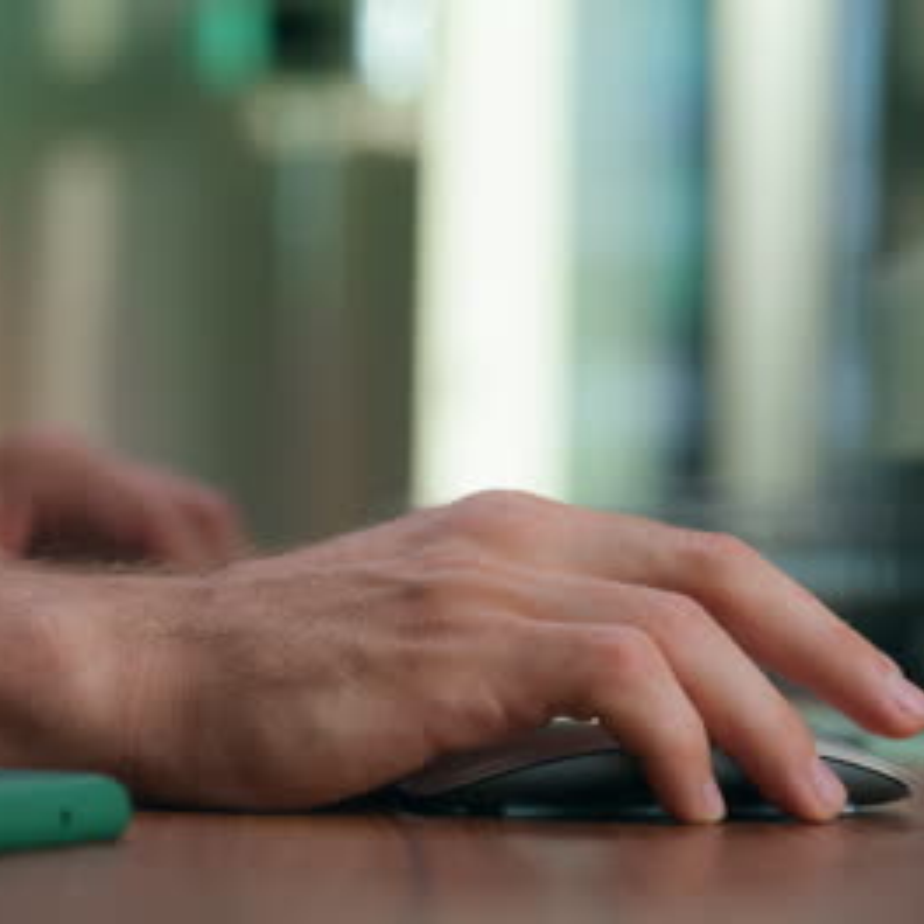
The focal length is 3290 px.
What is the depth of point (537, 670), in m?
0.689
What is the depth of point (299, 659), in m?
0.696
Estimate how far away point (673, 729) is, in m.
0.682
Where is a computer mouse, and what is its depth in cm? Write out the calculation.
Position in the image: (610, 778)
Opposite edges: (393, 789), (911, 778)
Size in pixels = sqrt((911 - 393)**2 + (789 - 778)**2) = 518 px
Real size ~ 10.9 cm
Depth = focal length * real size / size in pixels = 3290 * 10.9 / 518 = 69.2 cm
